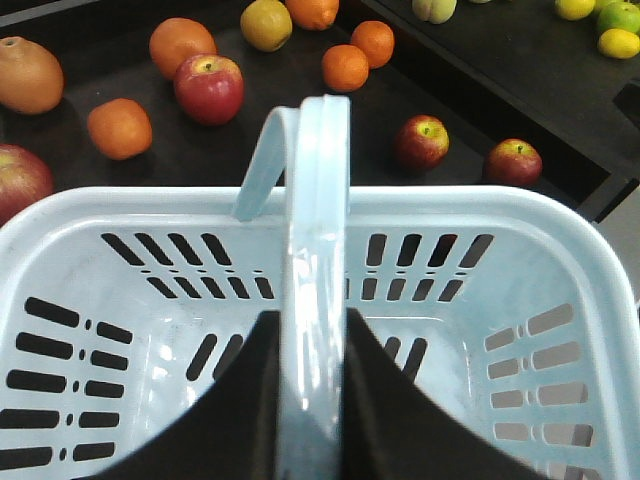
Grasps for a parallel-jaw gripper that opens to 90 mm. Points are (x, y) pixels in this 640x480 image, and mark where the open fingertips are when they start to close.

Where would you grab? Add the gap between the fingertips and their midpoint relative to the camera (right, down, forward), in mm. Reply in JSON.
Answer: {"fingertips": [[388, 135], [451, 160]], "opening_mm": 90, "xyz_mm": [149, -98, 665]}

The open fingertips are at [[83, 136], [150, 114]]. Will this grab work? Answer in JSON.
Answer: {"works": true}

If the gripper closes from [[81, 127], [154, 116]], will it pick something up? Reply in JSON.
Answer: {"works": true}

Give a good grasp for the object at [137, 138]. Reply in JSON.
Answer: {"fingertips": [[86, 141], [155, 121]]}

